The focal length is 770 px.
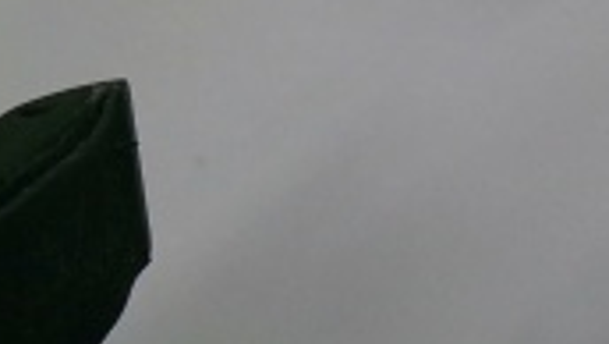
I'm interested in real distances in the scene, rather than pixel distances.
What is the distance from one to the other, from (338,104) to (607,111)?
7.4 centimetres

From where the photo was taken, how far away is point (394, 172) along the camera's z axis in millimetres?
200

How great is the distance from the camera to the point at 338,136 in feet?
0.69

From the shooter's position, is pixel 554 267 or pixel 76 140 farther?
pixel 554 267

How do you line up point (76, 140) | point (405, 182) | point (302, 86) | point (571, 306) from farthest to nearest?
1. point (302, 86)
2. point (405, 182)
3. point (571, 306)
4. point (76, 140)

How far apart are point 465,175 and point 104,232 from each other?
123 mm

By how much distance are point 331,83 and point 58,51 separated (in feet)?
0.27

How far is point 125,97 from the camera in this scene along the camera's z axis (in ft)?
0.31

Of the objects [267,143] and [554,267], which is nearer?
[554,267]

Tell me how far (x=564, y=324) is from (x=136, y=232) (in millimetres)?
112

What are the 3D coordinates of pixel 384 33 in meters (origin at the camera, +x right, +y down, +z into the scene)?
(0.024, -0.041, 0.225)

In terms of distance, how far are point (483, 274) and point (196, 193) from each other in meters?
0.08

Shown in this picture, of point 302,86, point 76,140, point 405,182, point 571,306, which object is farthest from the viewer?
point 302,86

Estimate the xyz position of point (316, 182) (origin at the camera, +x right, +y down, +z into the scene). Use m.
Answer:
(0.004, 0.003, 0.203)

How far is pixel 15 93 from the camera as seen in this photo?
9.24 inches

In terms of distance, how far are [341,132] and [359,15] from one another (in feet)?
0.14

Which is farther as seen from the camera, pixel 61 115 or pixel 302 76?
pixel 302 76

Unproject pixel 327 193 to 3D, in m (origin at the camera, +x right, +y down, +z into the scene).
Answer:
(0.007, 0.005, 0.201)

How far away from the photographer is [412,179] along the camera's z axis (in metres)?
0.20

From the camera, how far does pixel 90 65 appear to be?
9.31 inches

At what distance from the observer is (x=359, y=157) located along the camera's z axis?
0.20 meters

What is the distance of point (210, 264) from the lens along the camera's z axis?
19.6 cm

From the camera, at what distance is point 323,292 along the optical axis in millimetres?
187
